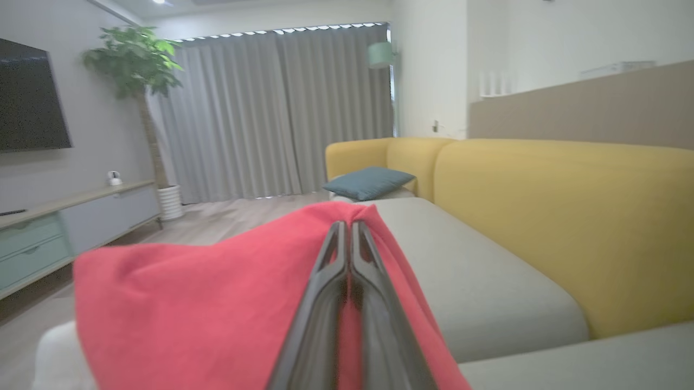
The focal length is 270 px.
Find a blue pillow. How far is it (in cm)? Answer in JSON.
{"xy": [372, 182], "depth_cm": 173.2}
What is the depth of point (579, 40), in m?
1.159
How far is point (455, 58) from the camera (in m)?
1.798
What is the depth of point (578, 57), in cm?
117.7
